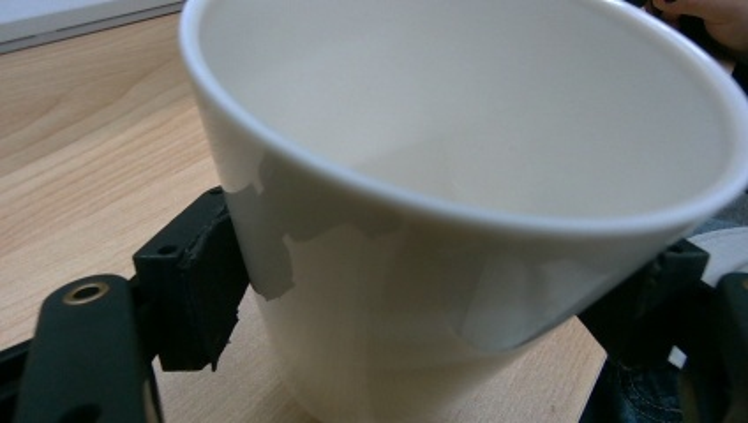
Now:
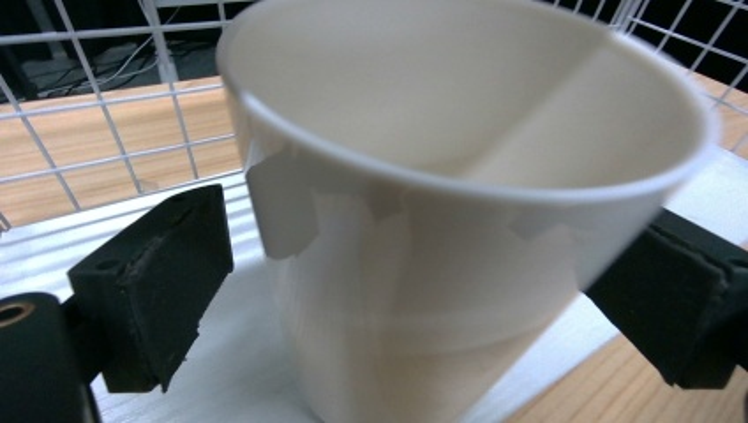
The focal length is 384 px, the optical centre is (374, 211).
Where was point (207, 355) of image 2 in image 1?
out of view
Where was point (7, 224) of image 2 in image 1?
out of view
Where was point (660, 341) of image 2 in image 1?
on the gripper
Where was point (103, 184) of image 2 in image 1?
out of view
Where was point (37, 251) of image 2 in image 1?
out of view
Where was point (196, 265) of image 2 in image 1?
on the gripper
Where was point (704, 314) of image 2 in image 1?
on the gripper
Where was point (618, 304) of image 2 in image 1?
on the gripper
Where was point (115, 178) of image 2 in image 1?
out of view
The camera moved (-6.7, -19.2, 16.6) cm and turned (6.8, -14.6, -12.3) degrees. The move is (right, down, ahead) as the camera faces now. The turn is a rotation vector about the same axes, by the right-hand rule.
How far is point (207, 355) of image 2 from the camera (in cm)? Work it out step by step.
In image 1: out of view, so can't triangulate
Depth ≈ 11.9 cm
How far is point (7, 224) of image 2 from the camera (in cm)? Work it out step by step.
In image 1: out of view, so can't triangulate
Depth ≈ 16.1 cm
